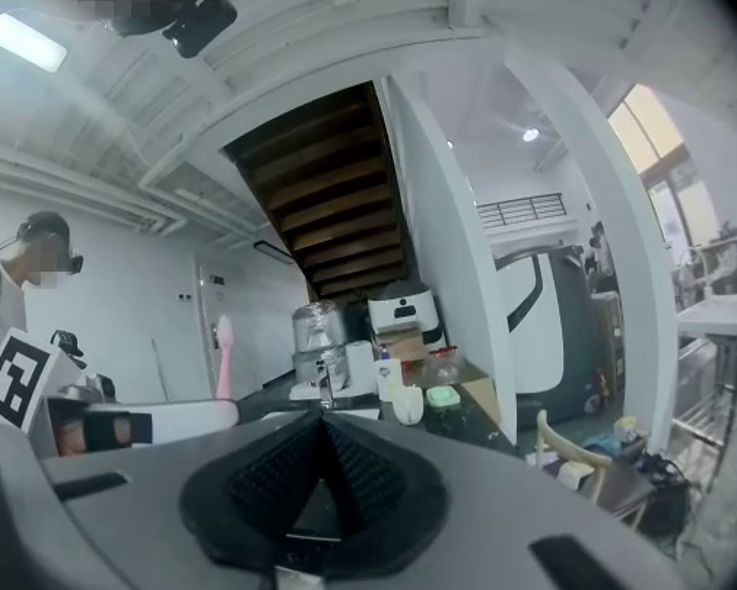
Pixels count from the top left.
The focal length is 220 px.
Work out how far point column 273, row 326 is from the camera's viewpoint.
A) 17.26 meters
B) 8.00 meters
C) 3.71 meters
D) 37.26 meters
C
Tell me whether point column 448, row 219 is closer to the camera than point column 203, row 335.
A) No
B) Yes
B
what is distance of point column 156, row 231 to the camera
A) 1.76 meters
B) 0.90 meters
A
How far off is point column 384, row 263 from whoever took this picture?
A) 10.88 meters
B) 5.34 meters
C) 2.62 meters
C
